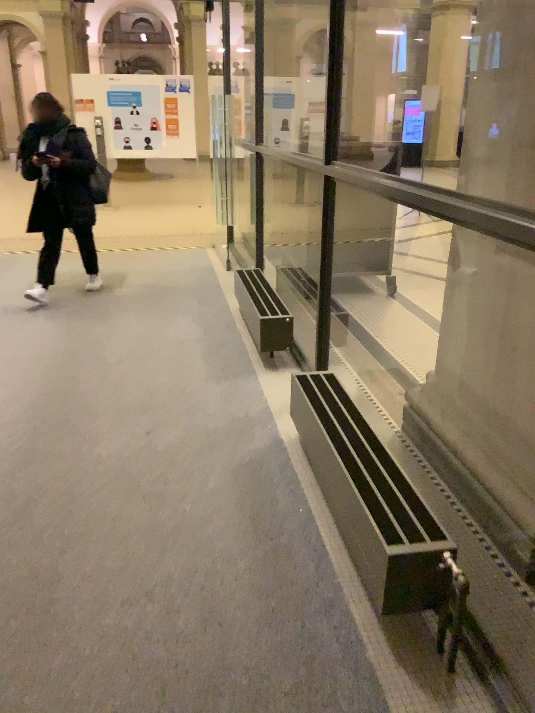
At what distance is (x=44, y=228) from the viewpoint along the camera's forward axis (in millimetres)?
4520

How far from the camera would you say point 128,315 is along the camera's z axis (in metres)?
4.32

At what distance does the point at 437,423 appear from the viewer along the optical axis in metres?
2.52

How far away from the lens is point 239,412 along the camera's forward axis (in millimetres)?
2912

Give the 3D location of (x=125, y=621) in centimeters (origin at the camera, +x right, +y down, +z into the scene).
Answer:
(-40, 78, 170)

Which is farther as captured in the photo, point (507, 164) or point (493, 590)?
point (507, 164)

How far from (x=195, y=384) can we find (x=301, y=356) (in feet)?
2.06

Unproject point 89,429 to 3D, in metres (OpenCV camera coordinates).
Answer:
(-0.82, 0.37, 2.75)

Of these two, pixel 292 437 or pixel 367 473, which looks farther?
pixel 292 437

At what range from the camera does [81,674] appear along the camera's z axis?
154 cm

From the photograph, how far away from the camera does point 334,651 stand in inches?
63.4

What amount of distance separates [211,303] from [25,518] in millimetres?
2676

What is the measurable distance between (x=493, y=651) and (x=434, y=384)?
3.80 feet

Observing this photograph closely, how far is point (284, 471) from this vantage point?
2.42m

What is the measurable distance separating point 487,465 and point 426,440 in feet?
0.78

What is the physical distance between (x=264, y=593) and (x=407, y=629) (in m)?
0.42

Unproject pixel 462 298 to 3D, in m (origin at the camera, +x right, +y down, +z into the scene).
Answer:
(0.77, -0.20, 2.31)

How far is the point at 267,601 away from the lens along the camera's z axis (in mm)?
1773

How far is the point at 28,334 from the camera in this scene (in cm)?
394

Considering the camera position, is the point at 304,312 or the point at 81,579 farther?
the point at 304,312

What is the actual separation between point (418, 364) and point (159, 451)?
1.60 metres

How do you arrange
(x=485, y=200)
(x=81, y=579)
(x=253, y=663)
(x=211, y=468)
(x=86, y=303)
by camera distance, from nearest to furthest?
(x=485, y=200)
(x=253, y=663)
(x=81, y=579)
(x=211, y=468)
(x=86, y=303)

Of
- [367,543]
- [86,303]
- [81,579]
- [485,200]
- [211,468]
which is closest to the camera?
[485,200]
